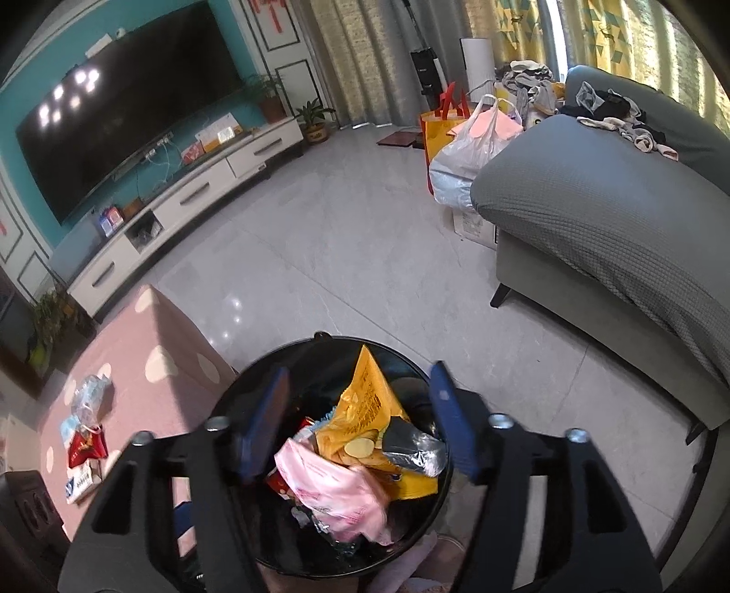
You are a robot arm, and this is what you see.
Input: Find the depth of the point at (366, 346). Use cm.
Output: Approx. 24.6 cm.
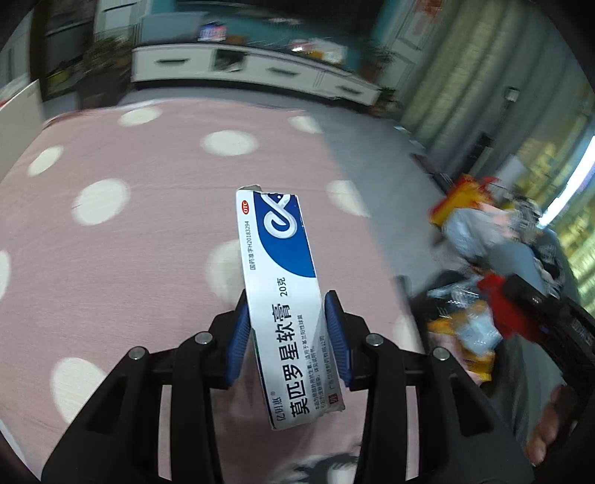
Input: Find the depth of the point at (410, 356). Use cm.
Output: Approx. 7.0 cm.
